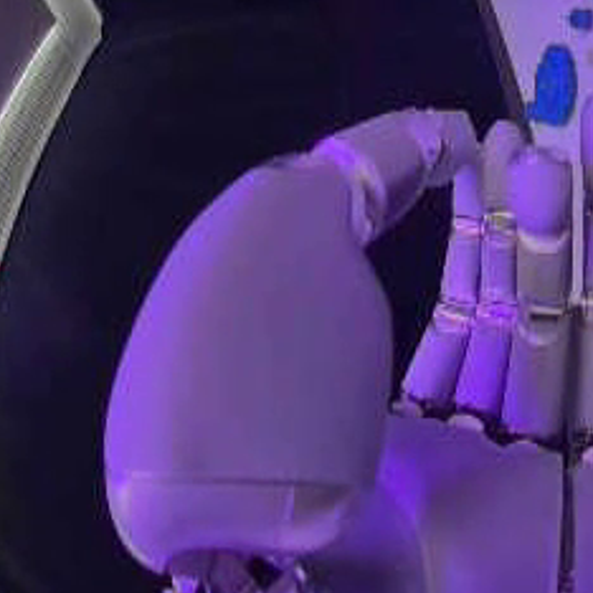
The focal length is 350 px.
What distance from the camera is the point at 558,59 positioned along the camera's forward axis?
0.640 feet

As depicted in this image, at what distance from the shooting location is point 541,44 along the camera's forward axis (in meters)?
0.23

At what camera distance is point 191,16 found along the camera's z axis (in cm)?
137.3

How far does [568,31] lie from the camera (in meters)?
0.18

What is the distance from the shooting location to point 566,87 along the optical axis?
19.0 cm

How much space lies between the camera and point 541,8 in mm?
219
